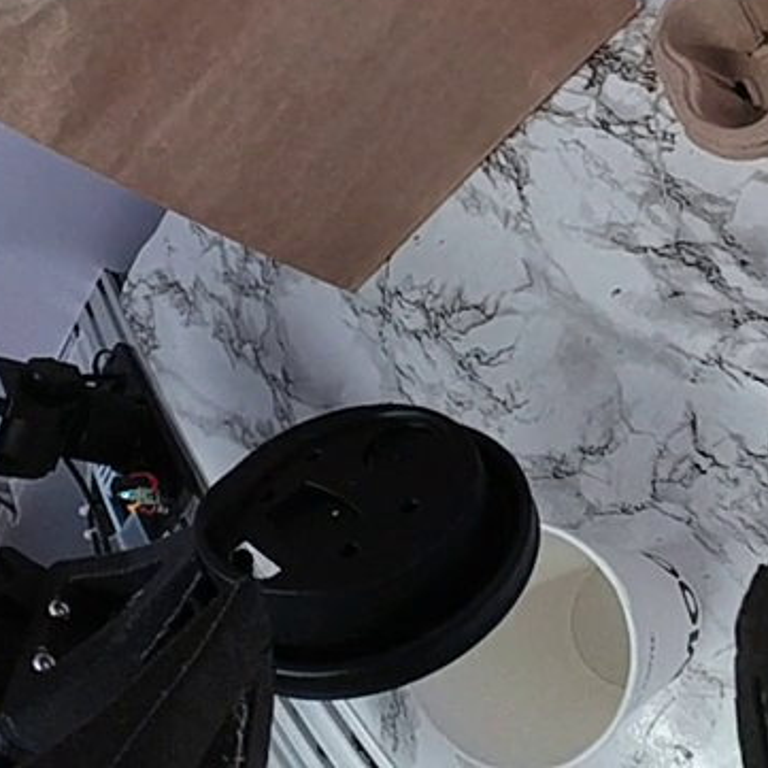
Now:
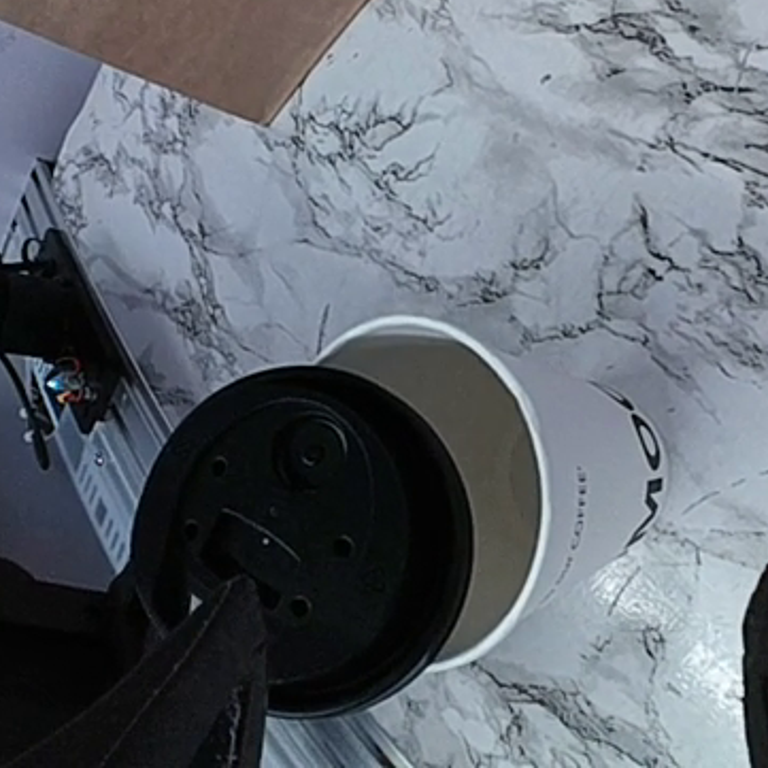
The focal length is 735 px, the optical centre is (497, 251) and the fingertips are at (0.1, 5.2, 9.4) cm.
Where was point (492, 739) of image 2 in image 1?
out of view
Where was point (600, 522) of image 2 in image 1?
[658, 670]
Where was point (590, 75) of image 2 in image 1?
[654, 294]
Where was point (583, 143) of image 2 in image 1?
[646, 353]
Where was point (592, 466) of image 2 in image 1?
[658, 630]
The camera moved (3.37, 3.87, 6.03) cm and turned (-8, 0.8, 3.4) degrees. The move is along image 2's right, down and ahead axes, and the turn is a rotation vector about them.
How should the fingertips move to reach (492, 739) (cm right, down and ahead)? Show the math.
In image 1: out of view, so can't triangulate
Depth ~ 25.2 cm
Right of the camera ~ -0.2 cm
Down from the camera ~ 19.7 cm
From the fingertips = (right, down, depth) - fingertips = (-0.2, 19.7, 25.2) - (0.1, 5.2, 9.4) = (-0.3, 14.5, 15.8) cm
Between the fingers? no
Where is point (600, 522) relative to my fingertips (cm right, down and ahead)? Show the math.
In image 1: (658, 670)
Lens distortion: too large to triangulate
Depth ~ 17.2 cm
Right of the camera ~ 2.6 cm
Down from the camera ~ 6.7 cm
From the fingertips = (right, down, depth) - fingertips = (2.6, 6.7, 17.2) - (0.1, 5.2, 9.4) = (2.5, 1.5, 7.8) cm
Between the fingers? no
